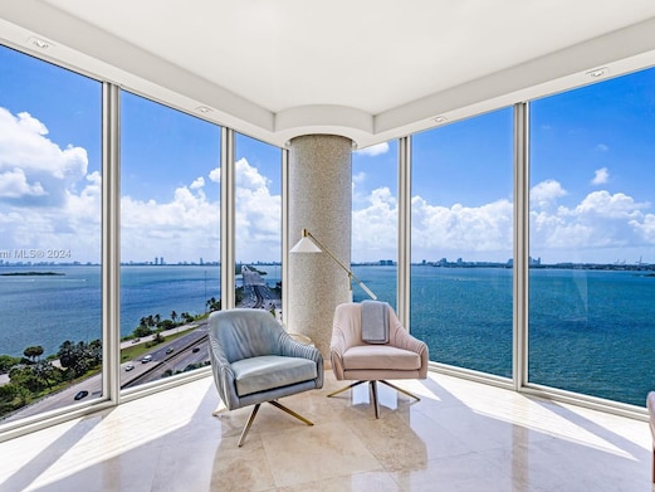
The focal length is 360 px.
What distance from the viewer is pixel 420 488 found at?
2.00m

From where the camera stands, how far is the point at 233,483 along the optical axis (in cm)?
200

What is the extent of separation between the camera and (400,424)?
110 inches

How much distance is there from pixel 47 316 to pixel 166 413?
1220 millimetres

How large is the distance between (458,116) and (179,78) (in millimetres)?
2791

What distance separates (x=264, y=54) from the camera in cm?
313

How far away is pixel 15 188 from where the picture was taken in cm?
259

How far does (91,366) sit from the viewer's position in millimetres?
2980

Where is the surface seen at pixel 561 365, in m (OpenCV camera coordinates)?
(2.22, 1.14, 3.56)

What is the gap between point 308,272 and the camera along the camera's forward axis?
437cm

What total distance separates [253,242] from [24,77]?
2.53 metres

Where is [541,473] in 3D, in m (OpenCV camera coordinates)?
(1.25, 1.34, 2.17)

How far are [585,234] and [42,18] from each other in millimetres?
4675

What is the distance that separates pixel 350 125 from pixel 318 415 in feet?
9.91

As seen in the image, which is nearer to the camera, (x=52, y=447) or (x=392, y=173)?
(x=52, y=447)

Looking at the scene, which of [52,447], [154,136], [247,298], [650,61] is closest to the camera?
[52,447]

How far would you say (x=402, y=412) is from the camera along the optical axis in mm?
3041

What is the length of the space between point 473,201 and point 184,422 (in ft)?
12.1

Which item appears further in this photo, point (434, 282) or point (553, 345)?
point (434, 282)

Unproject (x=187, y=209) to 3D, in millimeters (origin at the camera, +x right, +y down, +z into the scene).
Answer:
(-1473, -381, 3779)

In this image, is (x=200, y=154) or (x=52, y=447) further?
(x=200, y=154)

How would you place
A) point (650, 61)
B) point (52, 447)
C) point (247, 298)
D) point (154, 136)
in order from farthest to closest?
point (247, 298) > point (154, 136) > point (650, 61) > point (52, 447)

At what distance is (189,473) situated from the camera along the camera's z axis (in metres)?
2.09
